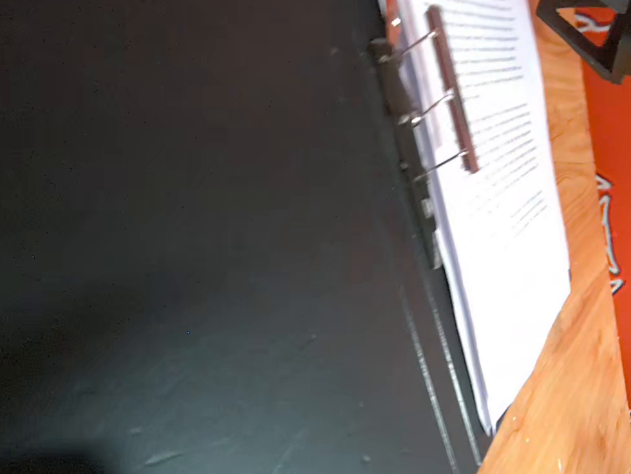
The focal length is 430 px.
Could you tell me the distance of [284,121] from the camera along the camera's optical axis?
5.93 inches

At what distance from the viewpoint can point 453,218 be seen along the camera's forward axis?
22.2 centimetres

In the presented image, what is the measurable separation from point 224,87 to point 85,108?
38mm

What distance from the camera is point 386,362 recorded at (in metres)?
0.171

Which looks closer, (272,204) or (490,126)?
(272,204)

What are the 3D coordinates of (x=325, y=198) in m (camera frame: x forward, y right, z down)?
(0.159, 0.005, -0.012)

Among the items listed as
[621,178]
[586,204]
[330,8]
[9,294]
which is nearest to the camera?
[9,294]

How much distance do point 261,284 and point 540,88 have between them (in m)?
0.327

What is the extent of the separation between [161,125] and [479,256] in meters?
0.180

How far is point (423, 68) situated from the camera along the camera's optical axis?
191 millimetres

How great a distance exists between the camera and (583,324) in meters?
0.392

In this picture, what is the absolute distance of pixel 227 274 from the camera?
12.9 centimetres

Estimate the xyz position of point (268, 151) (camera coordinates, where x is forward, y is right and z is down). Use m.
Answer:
(0.145, -0.013, -0.025)

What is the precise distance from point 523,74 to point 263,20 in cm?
25.4

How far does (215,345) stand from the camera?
12.4 cm

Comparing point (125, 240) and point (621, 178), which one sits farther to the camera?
point (621, 178)

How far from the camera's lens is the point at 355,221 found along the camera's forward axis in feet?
0.554

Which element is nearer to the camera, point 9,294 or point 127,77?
point 9,294

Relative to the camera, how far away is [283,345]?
5.45 inches

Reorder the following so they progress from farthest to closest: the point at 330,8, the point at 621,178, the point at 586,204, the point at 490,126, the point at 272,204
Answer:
1. the point at 621,178
2. the point at 586,204
3. the point at 490,126
4. the point at 330,8
5. the point at 272,204

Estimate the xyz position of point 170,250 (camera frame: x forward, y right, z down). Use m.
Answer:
(0.120, -0.035, 0.004)

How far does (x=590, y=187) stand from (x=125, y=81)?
0.501 metres
